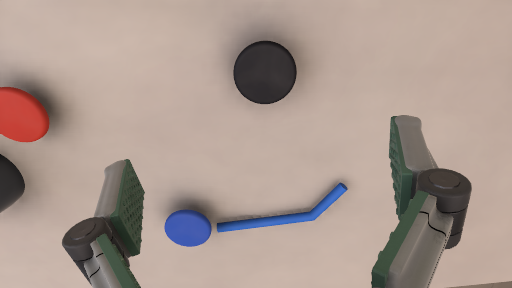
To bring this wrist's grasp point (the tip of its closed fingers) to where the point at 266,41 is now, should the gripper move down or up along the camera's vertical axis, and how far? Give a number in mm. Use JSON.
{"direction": "up", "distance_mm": 92}

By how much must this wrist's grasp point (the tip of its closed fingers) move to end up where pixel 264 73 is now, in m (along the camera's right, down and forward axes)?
(0.006, -0.068, 0.091)

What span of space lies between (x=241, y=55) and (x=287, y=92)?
52mm

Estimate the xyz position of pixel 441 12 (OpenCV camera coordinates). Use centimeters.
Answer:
(16.2, -11.5, 25.0)

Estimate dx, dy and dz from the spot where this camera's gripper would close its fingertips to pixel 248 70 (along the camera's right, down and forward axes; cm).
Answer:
(-0.8, -7.1, 9.0)

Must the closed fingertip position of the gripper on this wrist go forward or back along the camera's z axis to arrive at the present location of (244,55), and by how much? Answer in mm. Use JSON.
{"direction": "forward", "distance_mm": 84}

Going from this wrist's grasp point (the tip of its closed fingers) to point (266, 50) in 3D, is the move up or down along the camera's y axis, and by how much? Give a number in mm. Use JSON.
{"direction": "up", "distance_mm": 85}

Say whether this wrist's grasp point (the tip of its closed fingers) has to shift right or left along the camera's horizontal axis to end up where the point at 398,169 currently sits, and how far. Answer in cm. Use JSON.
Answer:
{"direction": "right", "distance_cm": 5.4}

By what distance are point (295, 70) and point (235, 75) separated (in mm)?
52

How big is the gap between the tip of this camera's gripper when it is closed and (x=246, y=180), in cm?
18.4

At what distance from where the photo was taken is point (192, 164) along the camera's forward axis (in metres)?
0.328

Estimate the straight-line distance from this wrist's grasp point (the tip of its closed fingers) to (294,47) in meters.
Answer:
0.148

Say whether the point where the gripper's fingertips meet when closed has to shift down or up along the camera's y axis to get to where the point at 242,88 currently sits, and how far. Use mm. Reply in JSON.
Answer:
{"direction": "up", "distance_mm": 56}

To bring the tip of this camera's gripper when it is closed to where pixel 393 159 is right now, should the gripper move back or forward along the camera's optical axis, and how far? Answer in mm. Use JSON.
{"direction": "back", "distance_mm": 28}

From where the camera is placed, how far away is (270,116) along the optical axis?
299 mm

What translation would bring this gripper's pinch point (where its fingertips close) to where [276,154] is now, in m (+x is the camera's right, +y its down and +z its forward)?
(0.021, 0.005, 0.163)

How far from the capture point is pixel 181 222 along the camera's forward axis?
0.335m

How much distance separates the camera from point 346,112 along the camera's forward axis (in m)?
0.296

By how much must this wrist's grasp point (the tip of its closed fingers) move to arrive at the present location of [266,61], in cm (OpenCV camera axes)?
(0.7, -7.7, 8.6)

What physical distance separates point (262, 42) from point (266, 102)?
5.2 cm
